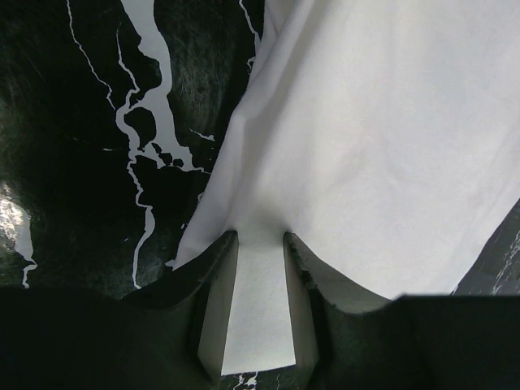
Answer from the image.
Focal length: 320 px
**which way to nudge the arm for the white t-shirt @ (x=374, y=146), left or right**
Right

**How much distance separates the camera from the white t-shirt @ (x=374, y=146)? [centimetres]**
15.1 centimetres

